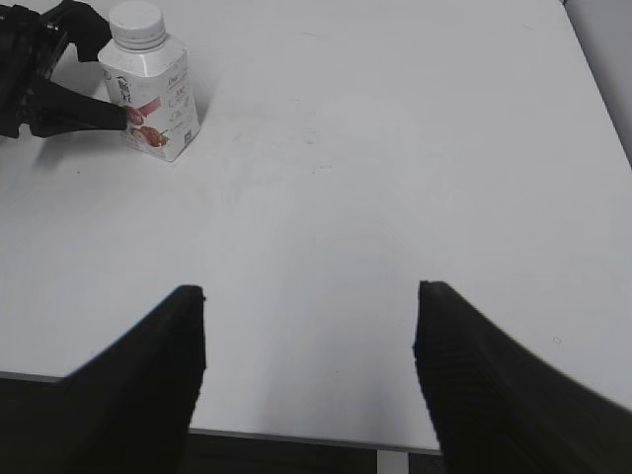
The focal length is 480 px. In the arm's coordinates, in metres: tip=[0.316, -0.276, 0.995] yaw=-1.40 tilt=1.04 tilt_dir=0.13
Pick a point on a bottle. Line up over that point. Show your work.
Bottle: pixel (156, 94)
Spot straight below the gripper: (283, 469)
Error right in the image ~ -0.110 m
Error up in the image ~ 0.262 m
Image right, in the arm's axes = (cos(yaw), sin(yaw)) = (cos(-1.40), sin(-1.40)) = (0.170, -0.985)
Image up, in the arm's axes = (-sin(yaw), cos(yaw)) = (0.985, 0.170)
Move = error right * image right + error up * image up = -0.110 * (0.170, -0.985) + 0.262 * (0.985, 0.170) = (0.239, 0.153) m
Target = tip + move = (0.316, -0.276) + (0.239, 0.153) = (0.555, -0.123) m
Length of the move = sqrt(0.239**2 + 0.153**2) = 0.284 m
Lined up before the move (within 0.02 m)? 0.284 >= 0.02, so no
